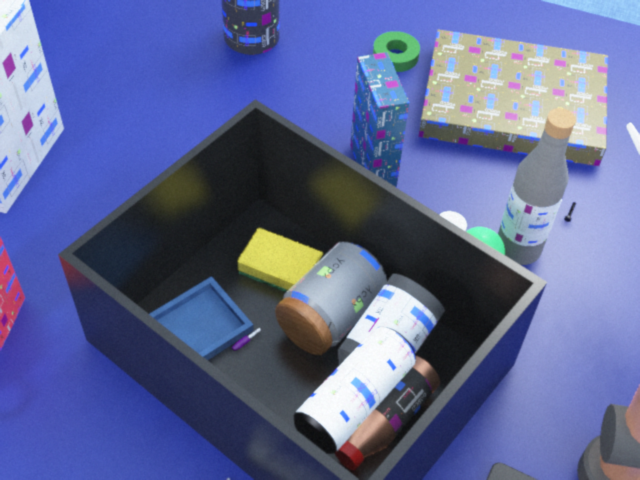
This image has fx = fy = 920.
Depth check: which is nearer the camera, the point at <473, 449> or the point at <559, 212>? Answer: The point at <473, 449>, it seems.
Depth check: which is nearer the camera, the sponge at <276, 260> or the point at <257, 451>? Answer: The point at <257, 451>, it seems.
Give me the range from the camera to the point at <399, 351>. A rough figure will do. Answer: Somewhere near 90 cm.
What's the depth to the jar at <330, 298>? A rough figure will do. Answer: Estimated at 102 cm.
distance from the jar at <330, 298> to the sponge at <276, 260>? A rough figure will do. Answer: It comes to 12 cm.
Tell me the distance from the viewpoint to the box at <378, 117>. A rough figure will do. Answer: Somewhere near 111 cm.
